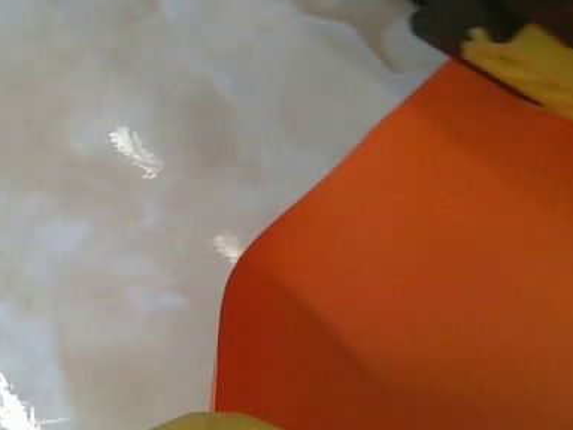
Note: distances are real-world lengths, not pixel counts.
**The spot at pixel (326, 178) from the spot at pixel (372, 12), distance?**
0.043 m

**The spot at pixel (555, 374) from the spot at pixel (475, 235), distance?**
0.031 m

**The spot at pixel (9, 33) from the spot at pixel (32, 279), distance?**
0.070 m

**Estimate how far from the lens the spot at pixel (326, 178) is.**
0.137 m

